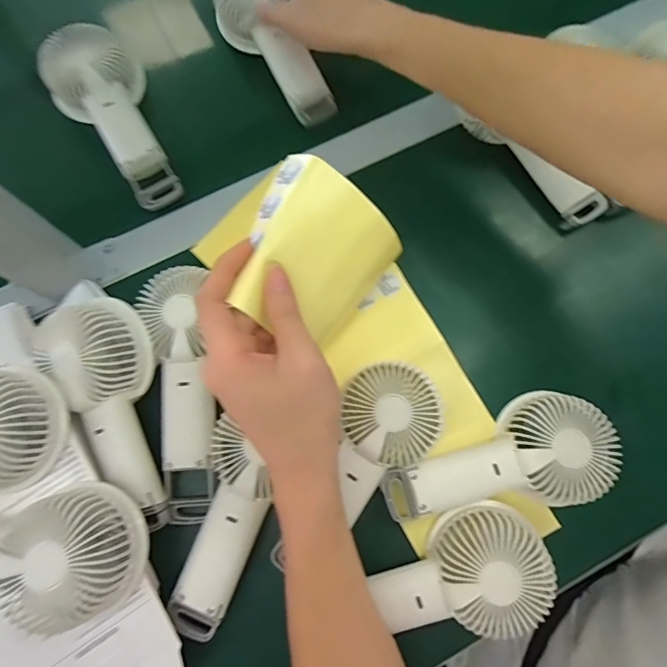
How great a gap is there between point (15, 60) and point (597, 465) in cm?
87.4

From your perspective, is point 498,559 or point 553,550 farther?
point 553,550

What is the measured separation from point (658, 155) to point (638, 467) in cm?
29.9

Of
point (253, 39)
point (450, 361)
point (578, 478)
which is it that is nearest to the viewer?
point (578, 478)

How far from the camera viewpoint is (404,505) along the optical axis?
1.109 feet

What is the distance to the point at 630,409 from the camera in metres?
0.428

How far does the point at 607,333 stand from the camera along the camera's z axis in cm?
43.3

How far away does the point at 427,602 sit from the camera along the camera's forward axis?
31.1 cm

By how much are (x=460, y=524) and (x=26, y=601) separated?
29.1 cm

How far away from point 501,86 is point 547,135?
1.91 inches

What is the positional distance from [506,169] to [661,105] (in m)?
0.170

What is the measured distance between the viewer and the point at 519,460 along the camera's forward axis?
333mm

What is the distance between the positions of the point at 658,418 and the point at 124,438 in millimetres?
467

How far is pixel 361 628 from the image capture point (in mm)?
269

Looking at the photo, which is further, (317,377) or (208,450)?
(208,450)

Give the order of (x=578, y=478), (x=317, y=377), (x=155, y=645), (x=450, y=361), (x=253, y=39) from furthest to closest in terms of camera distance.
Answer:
(x=253, y=39) → (x=450, y=361) → (x=578, y=478) → (x=155, y=645) → (x=317, y=377)

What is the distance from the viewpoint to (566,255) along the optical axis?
0.437 metres

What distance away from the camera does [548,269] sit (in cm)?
45.2

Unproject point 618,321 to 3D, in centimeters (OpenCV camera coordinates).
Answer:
(27.5, -1.1, 42.3)

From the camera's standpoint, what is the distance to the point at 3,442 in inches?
11.53

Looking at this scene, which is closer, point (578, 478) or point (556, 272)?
point (578, 478)

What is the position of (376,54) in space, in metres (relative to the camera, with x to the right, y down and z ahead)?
(0.034, -0.222, 0.351)

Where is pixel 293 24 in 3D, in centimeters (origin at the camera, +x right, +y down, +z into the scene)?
(-3.4, -25.9, 36.9)
